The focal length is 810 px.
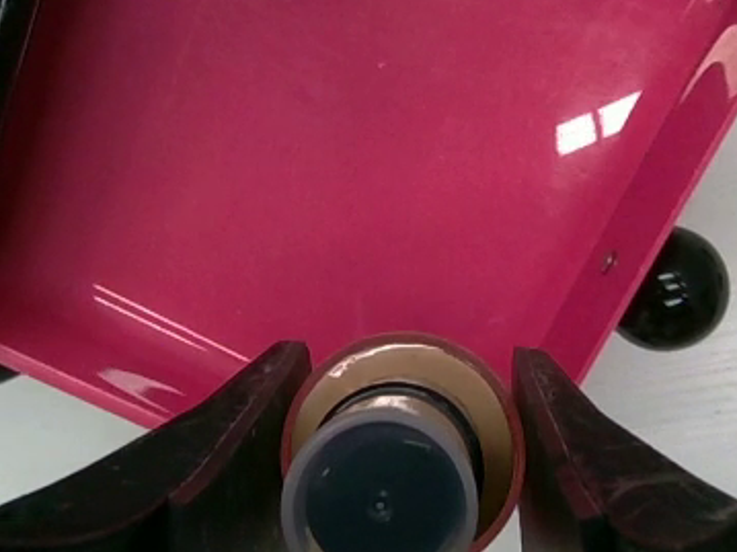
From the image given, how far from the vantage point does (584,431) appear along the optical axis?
0.321 feet

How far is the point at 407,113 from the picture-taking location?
19.8cm

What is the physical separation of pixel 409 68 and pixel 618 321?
7.8 centimetres

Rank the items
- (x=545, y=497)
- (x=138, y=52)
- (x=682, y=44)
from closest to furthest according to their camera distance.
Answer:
(x=545, y=497)
(x=682, y=44)
(x=138, y=52)

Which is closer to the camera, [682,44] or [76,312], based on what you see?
[682,44]

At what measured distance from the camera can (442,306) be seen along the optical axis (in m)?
0.210

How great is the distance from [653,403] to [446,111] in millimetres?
171

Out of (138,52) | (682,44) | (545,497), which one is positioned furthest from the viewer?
(138,52)

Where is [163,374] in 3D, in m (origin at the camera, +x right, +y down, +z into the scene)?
(-0.053, 0.026, 0.215)

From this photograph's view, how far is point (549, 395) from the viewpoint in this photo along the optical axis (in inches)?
4.43

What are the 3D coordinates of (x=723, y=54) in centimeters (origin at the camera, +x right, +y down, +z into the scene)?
(8.0, -5.0, 17.4)

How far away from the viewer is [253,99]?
203mm

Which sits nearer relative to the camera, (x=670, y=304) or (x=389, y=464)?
(x=389, y=464)

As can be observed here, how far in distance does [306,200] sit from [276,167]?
0.44 inches

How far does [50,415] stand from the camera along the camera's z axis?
417 mm

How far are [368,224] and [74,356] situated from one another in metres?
0.081

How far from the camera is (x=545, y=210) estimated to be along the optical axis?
199mm

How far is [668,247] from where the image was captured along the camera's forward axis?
18.4 centimetres

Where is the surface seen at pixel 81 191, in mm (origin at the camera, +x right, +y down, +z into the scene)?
(-72, -21, 211)

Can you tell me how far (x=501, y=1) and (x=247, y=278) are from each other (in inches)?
3.76

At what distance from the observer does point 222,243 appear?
0.705ft

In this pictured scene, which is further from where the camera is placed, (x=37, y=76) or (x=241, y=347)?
(x=241, y=347)

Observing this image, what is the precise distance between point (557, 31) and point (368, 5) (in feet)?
0.149
